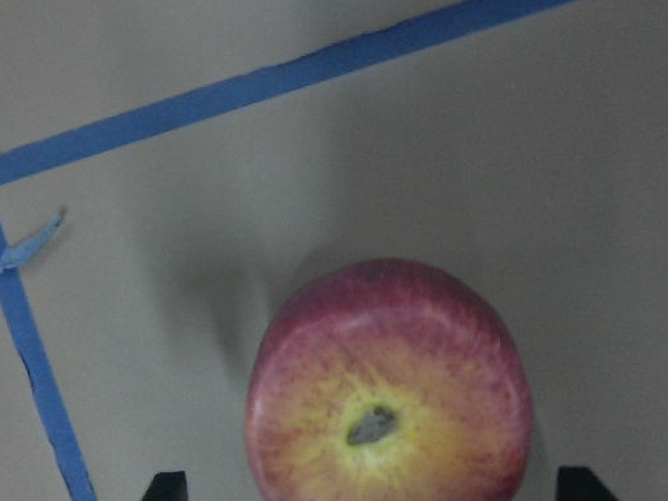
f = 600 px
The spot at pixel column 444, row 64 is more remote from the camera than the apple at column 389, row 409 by 1.2 in.
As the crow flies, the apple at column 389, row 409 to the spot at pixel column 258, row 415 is 1.4 in.
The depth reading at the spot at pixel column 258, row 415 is 6.3 in.
